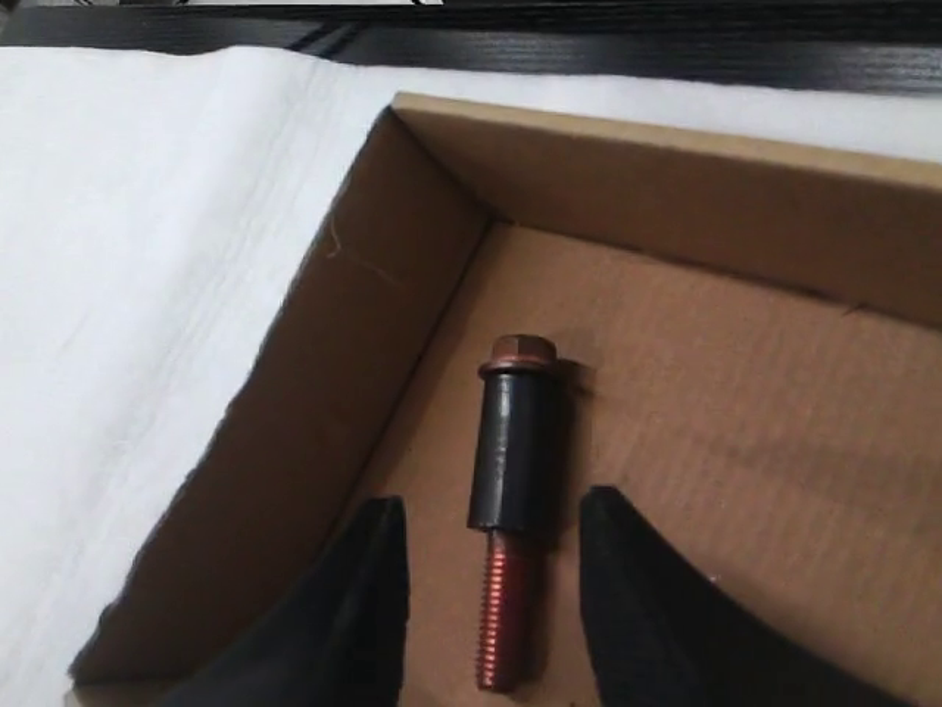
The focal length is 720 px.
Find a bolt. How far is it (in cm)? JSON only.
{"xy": [511, 511], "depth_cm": 15.3}
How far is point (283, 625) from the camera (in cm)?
8.2
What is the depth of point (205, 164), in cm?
27.7
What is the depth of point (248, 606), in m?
0.184
